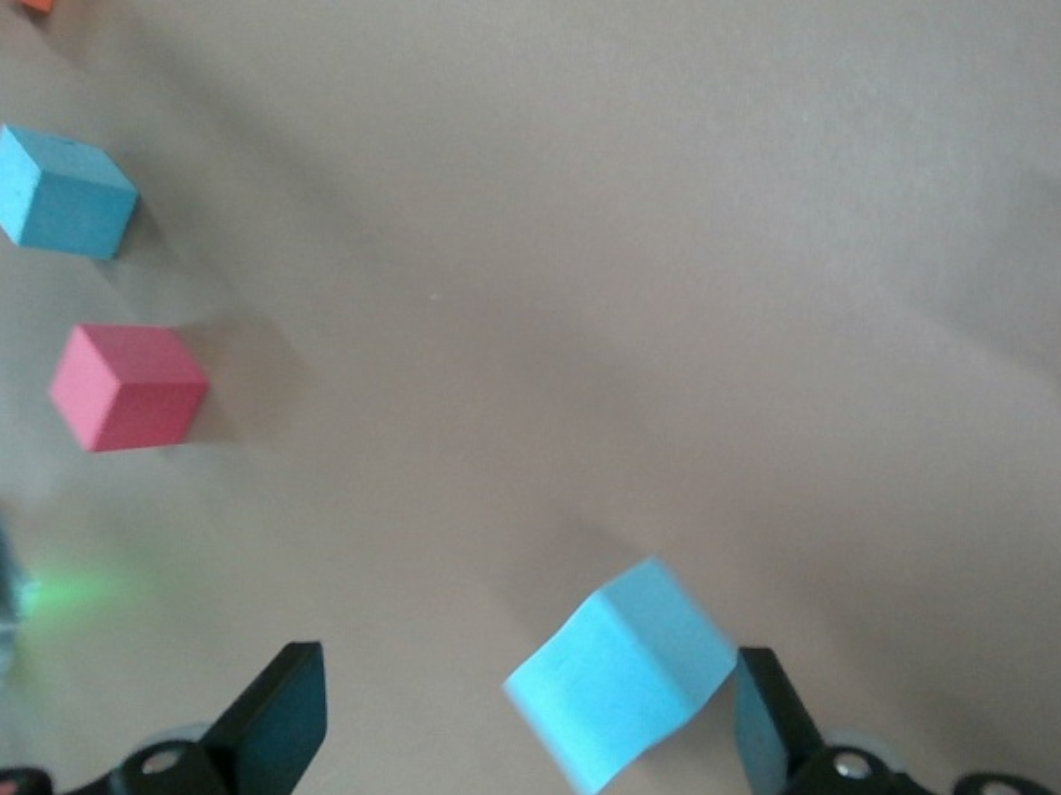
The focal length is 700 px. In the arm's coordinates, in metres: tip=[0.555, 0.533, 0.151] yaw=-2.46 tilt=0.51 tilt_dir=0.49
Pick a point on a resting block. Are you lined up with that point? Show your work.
Resting block: pixel (131, 387)
Going straight down, the gripper lands at: (731, 534)
Error right in the image ≈ -0.365 m
Error up in the image ≈ 0.068 m
Image right, in the arm's axes = (cos(yaw), sin(yaw)) = (cos(-2.46), sin(-2.46)) = (-0.777, -0.630)
Image up, in the arm's axes = (-sin(yaw), cos(yaw)) = (0.630, -0.777)
Move = error right * image right + error up * image up = -0.365 * (-0.777, -0.630) + 0.068 * (0.630, -0.777) = (0.326, 0.177) m
New position = tip + move = (0.555, 0.533) + (0.326, 0.177) = (0.881, 0.710) m
Distance to move = sqrt(0.326^2 + 0.177^2) = 0.371 m
Lined up (within 0.02 m)? 0.371 >= 0.02, so no
